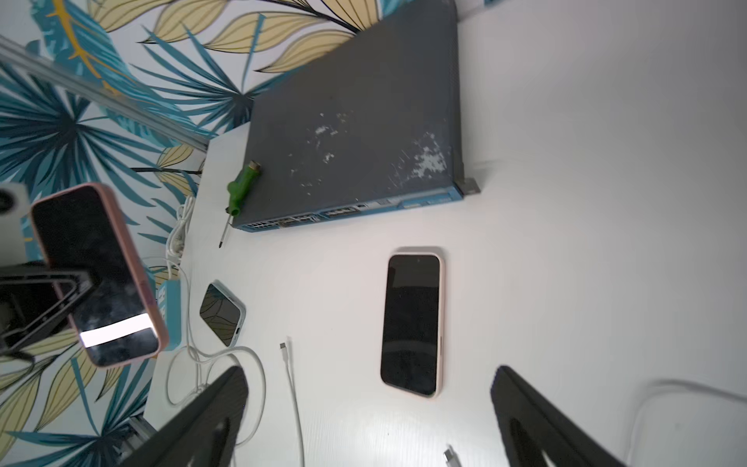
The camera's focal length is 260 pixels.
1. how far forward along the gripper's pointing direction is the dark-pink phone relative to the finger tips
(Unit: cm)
8.7
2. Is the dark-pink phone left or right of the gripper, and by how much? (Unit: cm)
left: 20.2
